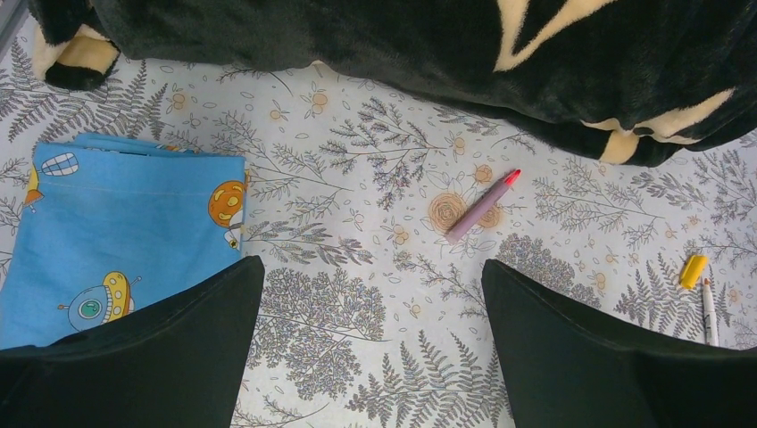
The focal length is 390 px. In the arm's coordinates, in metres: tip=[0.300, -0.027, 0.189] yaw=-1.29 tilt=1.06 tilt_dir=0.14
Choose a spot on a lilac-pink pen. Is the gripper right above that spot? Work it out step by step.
Lilac-pink pen: at (503, 185)
Going straight down, the gripper lands at: (323, 276)
Offset right in the image ~ 0.168 m
Offset up in the image ~ 0.090 m
Image right, in the arm's axes = (cos(yaw), sin(yaw)) = (cos(-1.29), sin(-1.29)) = (0.277, -0.961)
Image up, in the arm's axes = (-sin(yaw), cos(yaw)) = (0.961, 0.277)
Move = offset right * image right + offset up * image up = 0.168 * (0.277, -0.961) + 0.090 * (0.961, 0.277) = (0.133, -0.137) m
New position = tip + move = (0.300, -0.027) + (0.133, -0.137) = (0.433, -0.164) m
Distance to move = sqrt(0.133**2 + (-0.137)**2) = 0.191 m
Lined up (within 0.02 m)? 0.191 >= 0.02, so no
